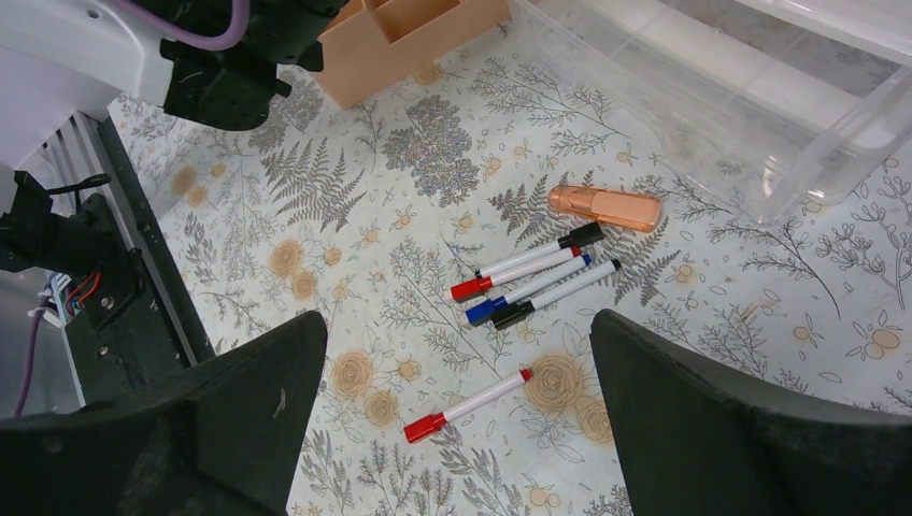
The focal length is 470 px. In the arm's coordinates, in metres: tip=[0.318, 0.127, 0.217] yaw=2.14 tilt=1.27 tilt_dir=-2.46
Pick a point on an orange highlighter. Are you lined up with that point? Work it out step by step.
Orange highlighter: pixel (618, 209)
Where the gripper would land, going straight down: (563, 390)
Gap right in the image: about 0.055 m
Gap up in the image: about 0.129 m
Image right, in the arm's axes = (cos(yaw), sin(yaw)) = (cos(2.14), sin(2.14)) = (-0.539, 0.842)
Image up, in the arm's axes = (-sin(yaw), cos(yaw)) = (-0.842, -0.539)
Move = gap right * image right + gap up * image up = 0.055 * (-0.539, 0.842) + 0.129 * (-0.842, -0.539) = (-0.138, -0.023) m
New position = tip + move = (0.318, 0.127) + (-0.138, -0.023) = (0.180, 0.104) m
Distance to move = sqrt((-0.138)^2 + (-0.023)^2) = 0.140 m
Lined up (within 0.02 m)? 0.140 >= 0.02, so no
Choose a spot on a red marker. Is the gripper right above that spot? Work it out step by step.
Red marker: pixel (470, 289)
Where the gripper would land, going straight down: (563, 390)
Gap right in the image: about -0.064 m
Gap up in the image: about 0.080 m
Image right, in the arm's axes = (cos(yaw), sin(yaw)) = (cos(2.14), sin(2.14)) = (-0.539, 0.842)
Image up, in the arm's axes = (-sin(yaw), cos(yaw)) = (-0.842, -0.539)
Move = gap right * image right + gap up * image up = -0.064 * (-0.539, 0.842) + 0.080 * (-0.842, -0.539) = (-0.033, -0.097) m
New position = tip + move = (0.318, 0.127) + (-0.033, -0.097) = (0.285, 0.030) m
Distance to move = sqrt((-0.033)^2 + (-0.097)^2) = 0.102 m
Lined up (within 0.02 m)? 0.102 >= 0.02, so no
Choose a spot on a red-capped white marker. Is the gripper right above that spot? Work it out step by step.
Red-capped white marker: pixel (426, 427)
Where the gripper would land, going straight down: (563, 390)
Gap right in the image: about -0.102 m
Gap up in the image: about -0.024 m
Image right, in the arm's axes = (cos(yaw), sin(yaw)) = (cos(2.14), sin(2.14)) = (-0.539, 0.842)
Image up, in the arm's axes = (-sin(yaw), cos(yaw)) = (-0.842, -0.539)
Move = gap right * image right + gap up * image up = -0.102 * (-0.539, 0.842) + (-0.024) * (-0.842, -0.539) = (0.075, -0.073) m
New position = tip + move = (0.318, 0.127) + (0.075, -0.073) = (0.393, 0.054) m
Distance to move = sqrt(0.075^2 + (-0.073)^2) = 0.105 m
Lined up (within 0.02 m)? 0.105 >= 0.02, so no
